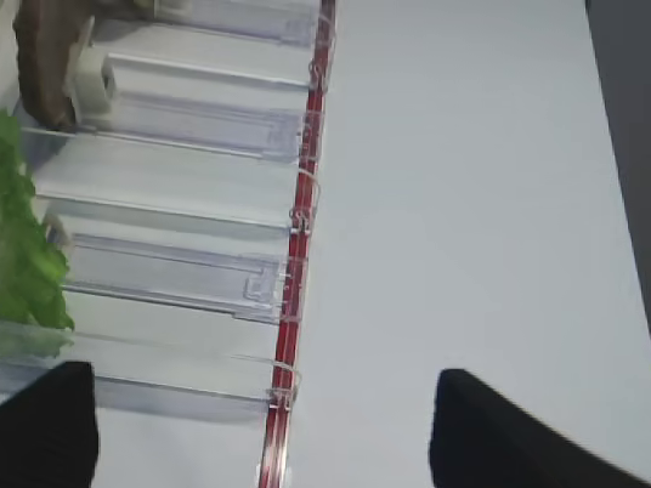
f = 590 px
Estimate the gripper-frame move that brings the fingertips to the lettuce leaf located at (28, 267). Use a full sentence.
The fingertips will meet the lettuce leaf located at (28, 267) after a gripper-frame move of 10.2 cm left, 2.2 cm down and 13.0 cm forward.
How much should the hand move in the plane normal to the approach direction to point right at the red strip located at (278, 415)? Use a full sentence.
The alignment correction needed for the red strip located at (278, 415) in the gripper frame is 0.4 cm right and 10.9 cm down.
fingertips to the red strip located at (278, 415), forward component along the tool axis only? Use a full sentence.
For the fingertips to be even with the red strip located at (278, 415), the arm must advance 14.7 cm.
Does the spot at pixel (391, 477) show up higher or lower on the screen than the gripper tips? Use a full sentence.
In the picture, the spot at pixel (391, 477) appears lower than the gripper tips.
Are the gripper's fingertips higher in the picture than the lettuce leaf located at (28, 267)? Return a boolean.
False.
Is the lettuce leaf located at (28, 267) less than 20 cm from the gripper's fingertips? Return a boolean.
true
